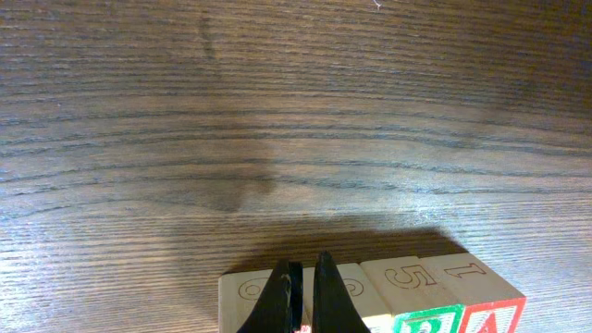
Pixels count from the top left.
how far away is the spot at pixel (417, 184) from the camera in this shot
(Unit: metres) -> 0.128 metres.
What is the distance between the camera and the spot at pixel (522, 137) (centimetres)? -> 13.3 centimetres.
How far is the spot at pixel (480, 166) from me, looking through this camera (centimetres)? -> 13.3 centimetres.
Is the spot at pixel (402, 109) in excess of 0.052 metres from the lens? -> Yes.
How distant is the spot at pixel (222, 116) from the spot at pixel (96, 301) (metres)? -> 0.086 metres.
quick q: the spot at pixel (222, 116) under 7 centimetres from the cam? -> No.
